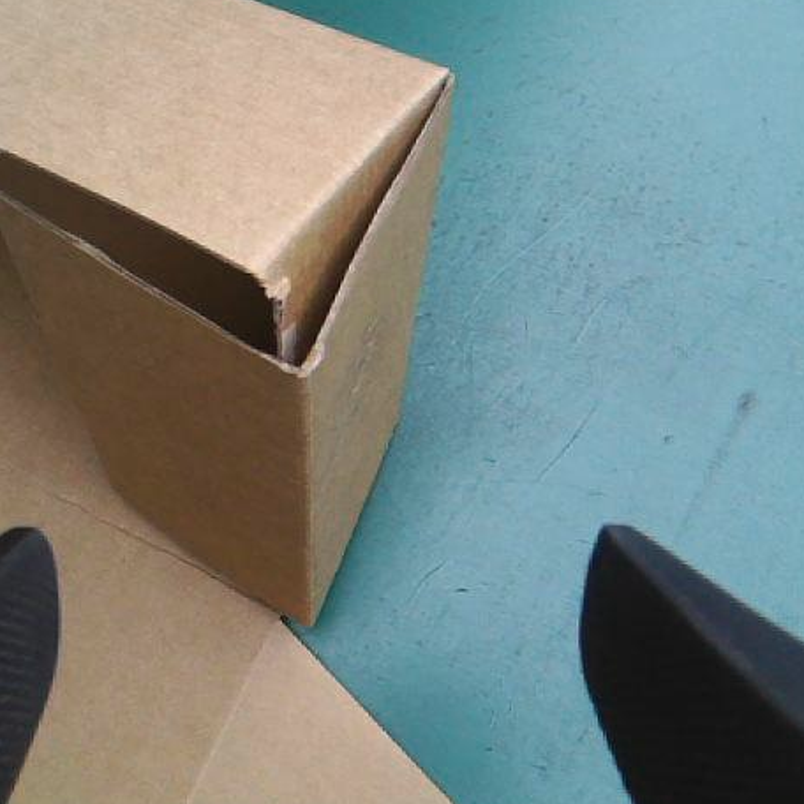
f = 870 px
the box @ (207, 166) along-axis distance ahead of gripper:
3.6 inches
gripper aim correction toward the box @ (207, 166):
Left 0.9 inches / up 1.8 inches
